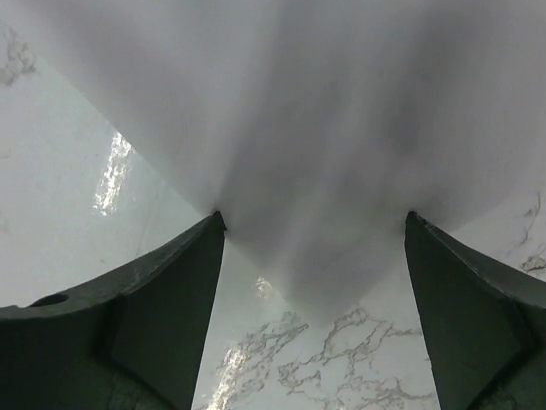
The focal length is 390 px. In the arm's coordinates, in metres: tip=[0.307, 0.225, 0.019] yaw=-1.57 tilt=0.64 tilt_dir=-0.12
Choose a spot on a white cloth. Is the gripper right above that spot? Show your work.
White cloth: pixel (323, 84)
Spot straight below the gripper: (311, 218)
Error right in the picture ≈ 0.005 m
Error up in the picture ≈ 0.053 m
Picture right, in the arm's axes = (cos(yaw), sin(yaw)) = (cos(-1.57), sin(-1.57)) = (0.001, -1.000)
Picture up, in the arm's axes = (-sin(yaw), cos(yaw)) = (1.000, 0.001)
Move = error right × picture right + error up × picture up = 0.005 × (0.001, -1.000) + 0.053 × (1.000, 0.001) = (0.053, -0.005) m
Target = tip + move = (0.307, 0.225) + (0.053, -0.005) = (0.360, 0.220) m
Distance to move = √(0.053² + (-0.005)²) = 0.053 m
Lined up (within 0.02 m)? 0.053 ≥ 0.02, so no
